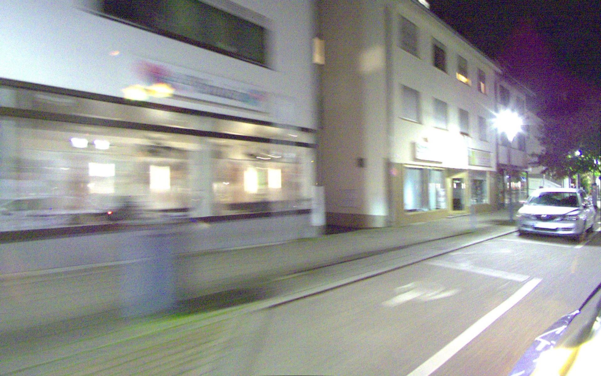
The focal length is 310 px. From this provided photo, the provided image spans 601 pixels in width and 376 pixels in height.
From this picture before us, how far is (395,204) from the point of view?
39.9 ft

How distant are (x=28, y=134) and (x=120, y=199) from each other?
357 cm

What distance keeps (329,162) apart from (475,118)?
10.0m

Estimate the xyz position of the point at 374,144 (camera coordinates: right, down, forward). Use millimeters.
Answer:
(3071, -1502, 12167)

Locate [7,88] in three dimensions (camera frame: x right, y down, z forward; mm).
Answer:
(-4598, -1468, 4943)

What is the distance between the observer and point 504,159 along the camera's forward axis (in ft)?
69.6

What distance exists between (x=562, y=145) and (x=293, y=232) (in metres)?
24.6

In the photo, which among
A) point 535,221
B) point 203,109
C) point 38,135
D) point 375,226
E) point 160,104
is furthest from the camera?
point 375,226

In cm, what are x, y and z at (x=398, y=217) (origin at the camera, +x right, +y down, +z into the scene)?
(405, 127, 1228)

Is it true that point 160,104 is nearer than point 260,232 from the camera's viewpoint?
Yes

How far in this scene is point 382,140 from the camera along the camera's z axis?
11904 mm

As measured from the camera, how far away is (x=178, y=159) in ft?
22.6

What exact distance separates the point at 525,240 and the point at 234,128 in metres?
8.69

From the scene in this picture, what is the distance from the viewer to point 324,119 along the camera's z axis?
14.2m

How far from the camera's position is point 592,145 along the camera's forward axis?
21.3 meters

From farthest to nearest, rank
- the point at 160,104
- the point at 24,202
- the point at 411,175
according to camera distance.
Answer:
the point at 411,175, the point at 160,104, the point at 24,202

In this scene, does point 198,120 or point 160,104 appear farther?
point 198,120

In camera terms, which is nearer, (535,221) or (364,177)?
(535,221)

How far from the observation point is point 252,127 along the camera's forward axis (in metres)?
8.82

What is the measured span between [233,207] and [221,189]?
3.19 meters

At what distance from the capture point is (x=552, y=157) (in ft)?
76.5

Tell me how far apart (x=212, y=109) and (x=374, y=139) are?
7.02 meters

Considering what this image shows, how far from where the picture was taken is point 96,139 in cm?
934
